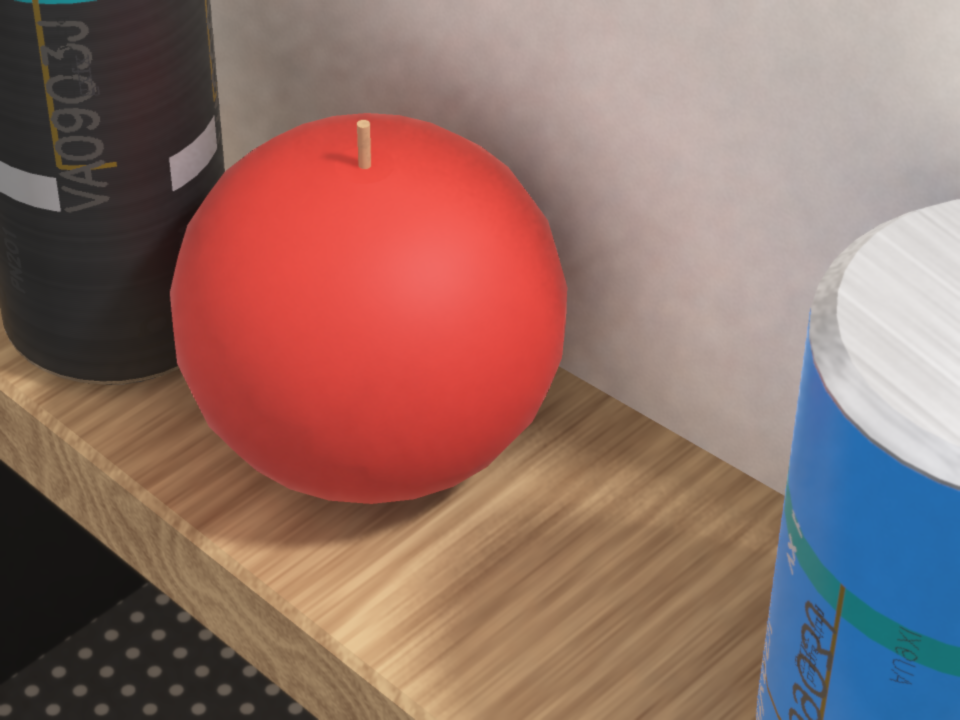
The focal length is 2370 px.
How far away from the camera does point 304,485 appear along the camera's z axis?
1.572 ft

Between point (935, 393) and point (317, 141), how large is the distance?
155 millimetres

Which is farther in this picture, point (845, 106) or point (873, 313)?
point (845, 106)

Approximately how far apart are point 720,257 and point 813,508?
0.10m

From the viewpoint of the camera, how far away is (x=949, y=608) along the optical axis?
38.0 centimetres

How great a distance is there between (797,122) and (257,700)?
840 mm

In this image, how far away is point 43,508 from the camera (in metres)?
1.20

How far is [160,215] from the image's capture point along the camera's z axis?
49.8 centimetres

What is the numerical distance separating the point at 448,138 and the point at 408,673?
0.355 feet

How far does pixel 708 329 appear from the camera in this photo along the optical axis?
1.622 feet

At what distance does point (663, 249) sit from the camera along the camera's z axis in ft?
1.61

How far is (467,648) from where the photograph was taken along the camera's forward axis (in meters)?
0.47

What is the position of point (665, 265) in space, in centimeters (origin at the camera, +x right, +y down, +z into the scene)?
(3.9, -2.0, 49.3)

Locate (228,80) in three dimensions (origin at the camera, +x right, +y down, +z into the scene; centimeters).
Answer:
(-6.0, -6.6, 56.3)

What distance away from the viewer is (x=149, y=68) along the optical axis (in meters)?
0.47

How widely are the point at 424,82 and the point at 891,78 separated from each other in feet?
0.41

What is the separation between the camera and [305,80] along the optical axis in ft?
1.78

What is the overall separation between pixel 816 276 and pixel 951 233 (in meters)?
0.07

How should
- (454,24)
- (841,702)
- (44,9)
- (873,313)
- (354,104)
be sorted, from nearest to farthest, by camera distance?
(873,313) → (841,702) → (44,9) → (454,24) → (354,104)

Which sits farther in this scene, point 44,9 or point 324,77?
point 324,77

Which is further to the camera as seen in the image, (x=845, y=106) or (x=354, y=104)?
(x=354, y=104)

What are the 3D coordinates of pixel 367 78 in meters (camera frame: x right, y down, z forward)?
(-0.025, -0.062, 0.526)

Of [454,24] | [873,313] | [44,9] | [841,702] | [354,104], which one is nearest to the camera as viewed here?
[873,313]
